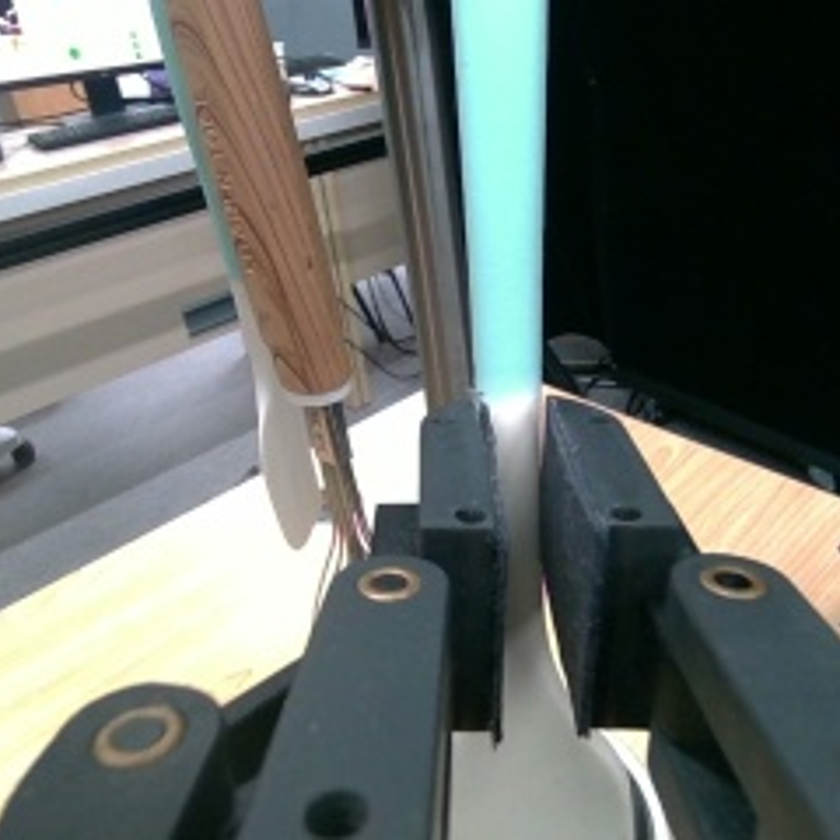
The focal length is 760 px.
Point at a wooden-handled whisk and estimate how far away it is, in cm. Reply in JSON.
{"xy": [225, 68], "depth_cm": 14.3}
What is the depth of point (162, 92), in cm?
169.0
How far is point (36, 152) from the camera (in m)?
1.406
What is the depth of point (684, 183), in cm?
118.5
